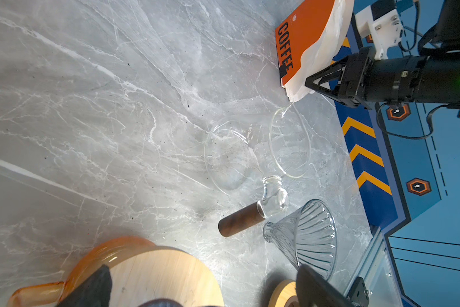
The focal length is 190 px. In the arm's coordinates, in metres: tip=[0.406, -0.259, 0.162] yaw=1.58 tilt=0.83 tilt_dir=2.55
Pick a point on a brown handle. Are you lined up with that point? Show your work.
Brown handle: pixel (247, 217)
Spot straight below the gripper: (167, 256)
Error right in the picture ≈ 0.106 m
Error up in the picture ≈ 0.020 m
Picture right, in the arm's axes = (cos(yaw), sin(yaw)) = (cos(1.58), sin(1.58)) = (-0.009, 1.000)
Picture up, in the arm's axes = (-sin(yaw), cos(yaw)) = (-1.000, -0.009)
Move = error right × picture right + error up × picture up = 0.106 × (-0.009, 1.000) + 0.020 × (-1.000, -0.009) = (-0.021, 0.106) m
Target = tip + move = (0.406, -0.259) + (-0.021, 0.106) = (0.385, -0.153) m
Distance to move = √((-0.021)² + 0.106²) = 0.108 m
Lined up (within 0.02 m)? 0.108 ≥ 0.02, so no
